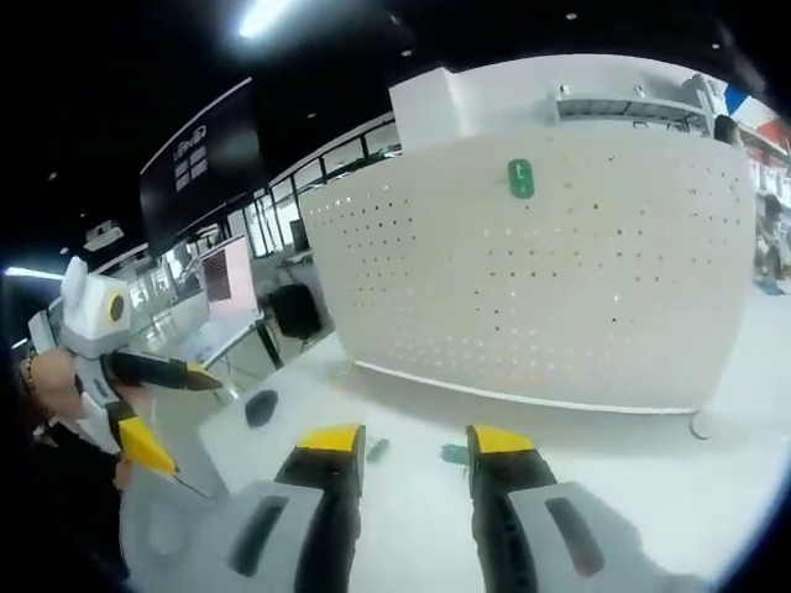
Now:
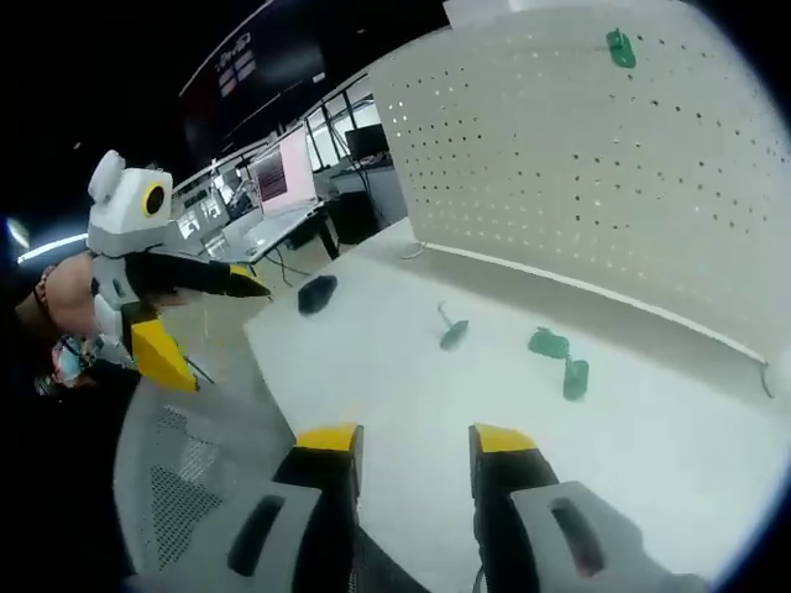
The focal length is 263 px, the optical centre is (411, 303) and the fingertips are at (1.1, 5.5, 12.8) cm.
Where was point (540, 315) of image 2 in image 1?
[457, 429]
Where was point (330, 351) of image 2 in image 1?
[276, 463]
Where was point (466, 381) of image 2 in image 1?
[390, 492]
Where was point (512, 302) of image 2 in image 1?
[431, 418]
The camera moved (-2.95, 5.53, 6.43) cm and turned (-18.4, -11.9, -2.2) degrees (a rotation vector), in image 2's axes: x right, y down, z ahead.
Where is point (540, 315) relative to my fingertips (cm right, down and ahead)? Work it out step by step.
Same point in image 1: (457, 429)
Lens distortion: too large to triangulate
Estimated depth ≈ 29.8 cm
Right of the camera ≈ 16.0 cm
Down from the camera ≈ 1.5 cm
Offset = (right, down, depth) − fingertips = (16.0, 1.5, 29.8) − (1.1, 5.5, 12.8) = (14.9, -4.0, 17.0) cm
If I closed now, would that point be between the fingertips? no
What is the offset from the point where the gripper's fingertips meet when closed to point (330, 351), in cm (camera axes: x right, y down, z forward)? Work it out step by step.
Same point in image 1: (276, 463)
Lens distortion: too large to triangulate
Estimated depth ≈ 34.6 cm
Right of the camera ≈ -11.2 cm
Down from the camera ≈ 6.6 cm
Offset = (right, down, depth) − fingertips = (-11.2, 6.6, 34.6) − (1.1, 5.5, 12.8) = (-12.3, 1.1, 21.8) cm
If I closed now, would that point be between the fingertips? no
